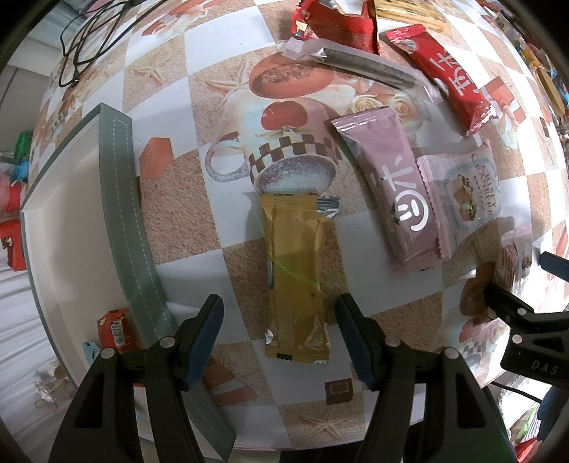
The picture puts the surface at (x=214, y=280) at a depth of thirteen centimetres.
From the lens, the surface at (x=371, y=264) is about twelve centimetres away.
The depth of the surface at (x=180, y=246) is thirteen centimetres.
The surface at (x=371, y=264) and the surface at (x=214, y=280) are ten centimetres apart.
The camera sees the surface at (x=276, y=214) at a depth of eleven centimetres.
